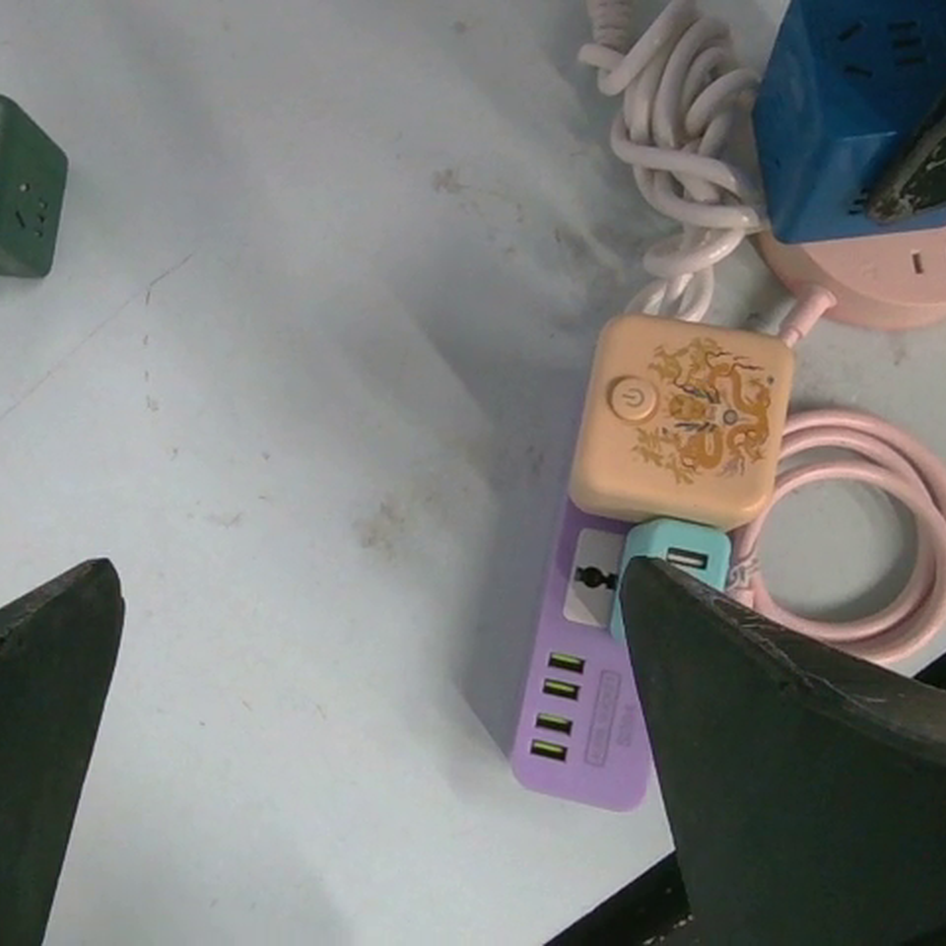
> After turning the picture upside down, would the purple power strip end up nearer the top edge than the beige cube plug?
yes
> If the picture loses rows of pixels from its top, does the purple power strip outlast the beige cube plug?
yes
